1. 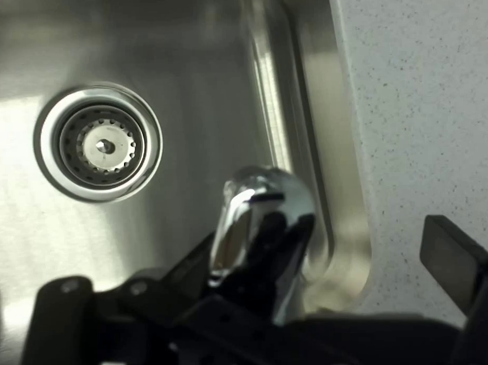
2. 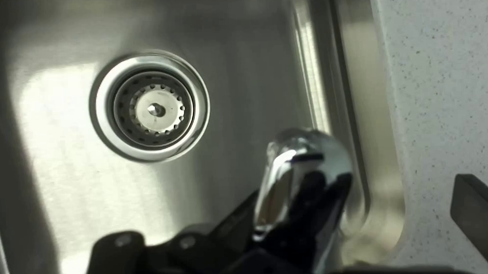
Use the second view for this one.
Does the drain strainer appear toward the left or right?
left
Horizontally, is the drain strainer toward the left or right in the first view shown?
left
